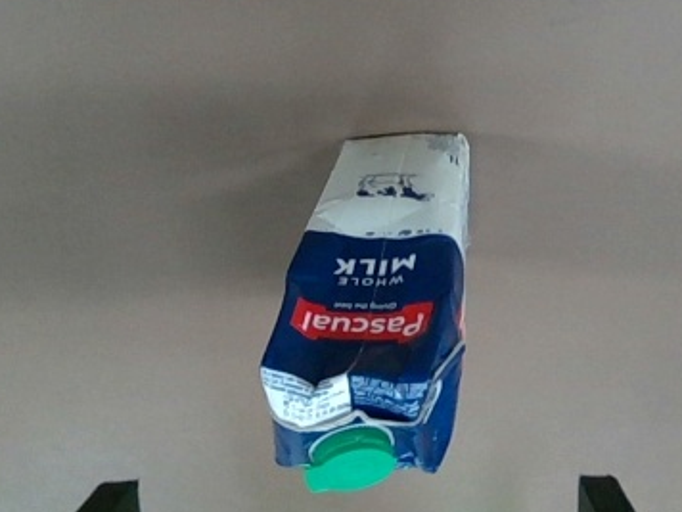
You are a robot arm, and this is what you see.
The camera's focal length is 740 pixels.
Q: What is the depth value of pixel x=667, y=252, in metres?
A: 0.444
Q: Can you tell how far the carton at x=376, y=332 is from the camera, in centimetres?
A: 28.9
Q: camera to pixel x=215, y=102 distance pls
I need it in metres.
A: 0.433
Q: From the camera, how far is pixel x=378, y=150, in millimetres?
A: 411
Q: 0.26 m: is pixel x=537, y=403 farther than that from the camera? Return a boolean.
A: True
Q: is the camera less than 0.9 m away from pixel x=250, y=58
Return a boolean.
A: True
